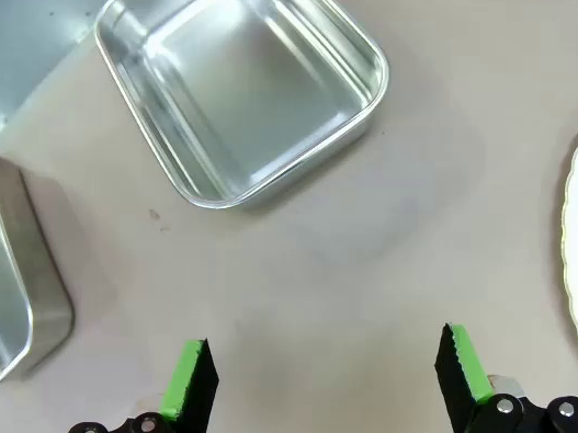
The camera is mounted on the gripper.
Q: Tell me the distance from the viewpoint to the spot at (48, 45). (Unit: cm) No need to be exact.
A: 145 centimeters
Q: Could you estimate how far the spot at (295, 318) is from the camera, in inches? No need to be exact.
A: 9 inches
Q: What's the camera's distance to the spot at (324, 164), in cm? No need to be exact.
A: 24 centimeters
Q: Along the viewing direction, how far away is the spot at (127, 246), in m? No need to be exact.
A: 0.26 meters
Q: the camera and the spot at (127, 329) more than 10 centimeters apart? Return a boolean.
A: true
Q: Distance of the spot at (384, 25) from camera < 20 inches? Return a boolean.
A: true
